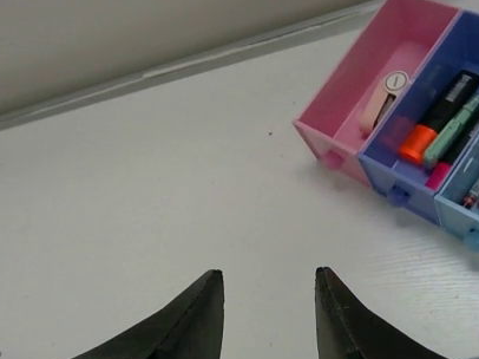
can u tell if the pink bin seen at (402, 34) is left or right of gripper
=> Right
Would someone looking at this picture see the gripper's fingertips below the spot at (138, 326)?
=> No
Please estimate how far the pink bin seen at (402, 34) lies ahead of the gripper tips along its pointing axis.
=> About 15.0 inches
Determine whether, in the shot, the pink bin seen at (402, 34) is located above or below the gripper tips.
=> Above
